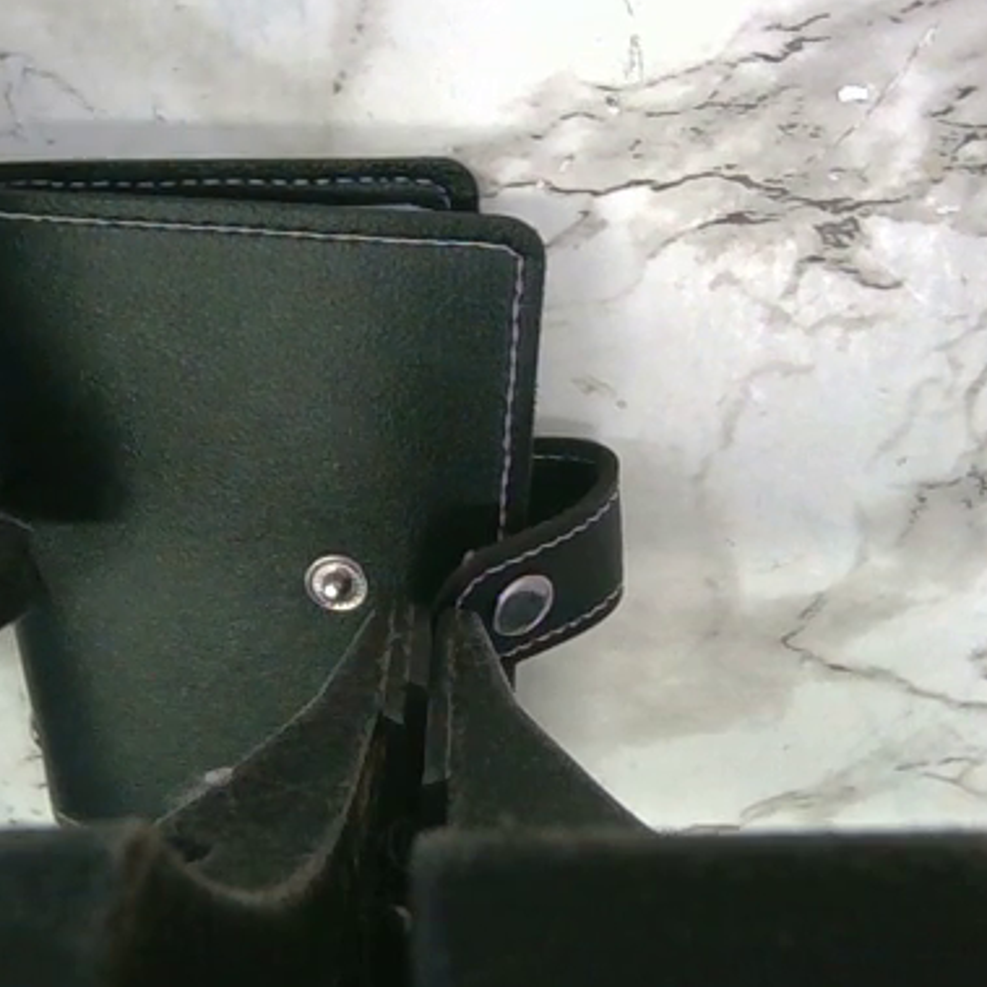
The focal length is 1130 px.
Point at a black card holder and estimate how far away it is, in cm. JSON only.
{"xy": [251, 326], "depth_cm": 14.3}
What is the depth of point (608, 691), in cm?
18.9
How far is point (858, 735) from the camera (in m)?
0.191
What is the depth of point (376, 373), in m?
0.144
